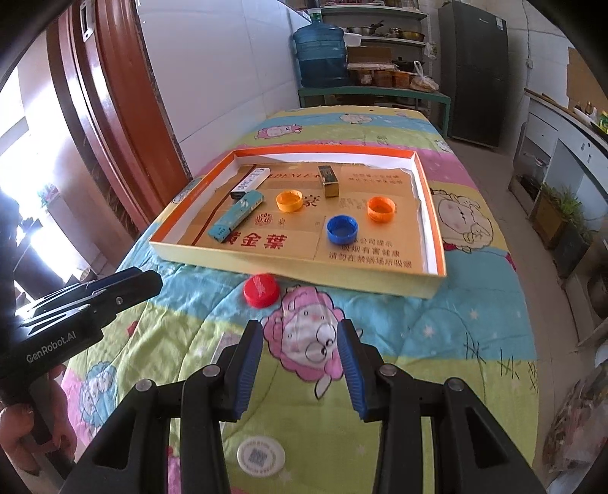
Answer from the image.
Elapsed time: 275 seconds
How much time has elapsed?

275 seconds

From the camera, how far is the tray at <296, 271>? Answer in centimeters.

19.2

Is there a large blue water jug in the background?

Yes, a large blue water jug stands near the back wall.

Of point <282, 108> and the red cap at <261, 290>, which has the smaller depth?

red cap at <261, 290>

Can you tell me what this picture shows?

A black gripper is held over a table covered with a colorful cartoon-sheep cloth, where a shallow box holds bottle caps and other small items, with a kitchen area behind.

